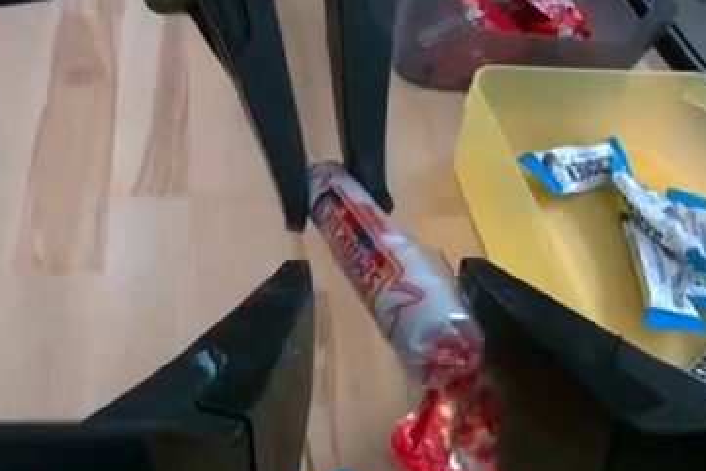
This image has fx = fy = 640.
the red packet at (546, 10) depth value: 0.499 m
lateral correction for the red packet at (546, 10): right
